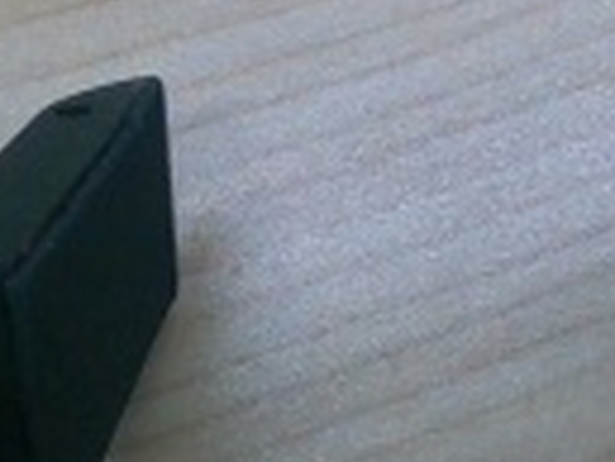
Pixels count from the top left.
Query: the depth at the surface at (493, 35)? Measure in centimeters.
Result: 12.6
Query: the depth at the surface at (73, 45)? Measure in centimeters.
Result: 12.9
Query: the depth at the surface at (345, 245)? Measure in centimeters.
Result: 11.7
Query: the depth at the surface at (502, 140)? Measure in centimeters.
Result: 12.1
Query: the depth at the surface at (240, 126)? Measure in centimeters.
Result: 12.4
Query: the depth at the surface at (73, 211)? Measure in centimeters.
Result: 7.4
